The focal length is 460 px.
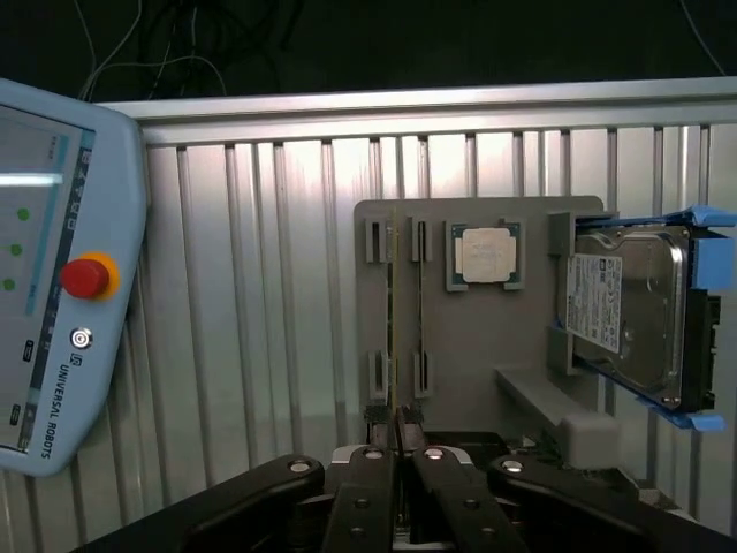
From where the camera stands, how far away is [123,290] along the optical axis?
34.5 cm

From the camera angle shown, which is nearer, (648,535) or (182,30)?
(648,535)

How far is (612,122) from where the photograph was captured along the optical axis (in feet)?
1.239

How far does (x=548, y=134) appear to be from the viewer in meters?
0.377

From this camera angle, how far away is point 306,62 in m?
1.175

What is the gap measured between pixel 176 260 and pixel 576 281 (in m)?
0.322

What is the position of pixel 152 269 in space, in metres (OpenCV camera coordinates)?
(-0.181, -0.011, 0.381)

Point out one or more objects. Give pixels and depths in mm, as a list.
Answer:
- fixture (460, 347): 383 mm
- stick (419, 311): 376 mm
- ram (394, 323): 374 mm
- hard drive (627, 304): 277 mm
- square silver processor (486, 252): 364 mm
- pale blue teach pendant (58, 264): 345 mm

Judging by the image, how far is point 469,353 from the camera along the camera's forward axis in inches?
15.12

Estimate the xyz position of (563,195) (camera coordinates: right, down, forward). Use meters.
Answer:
(0.166, -0.073, 0.381)

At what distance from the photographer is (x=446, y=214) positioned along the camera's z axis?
1.227ft

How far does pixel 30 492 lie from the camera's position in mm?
399

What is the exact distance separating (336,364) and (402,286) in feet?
0.290

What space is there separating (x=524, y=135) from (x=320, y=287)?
21.3 cm

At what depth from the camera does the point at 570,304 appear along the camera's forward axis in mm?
351

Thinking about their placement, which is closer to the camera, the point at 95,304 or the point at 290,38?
the point at 95,304

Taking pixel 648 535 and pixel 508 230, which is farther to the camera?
pixel 508 230

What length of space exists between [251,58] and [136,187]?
0.989 m
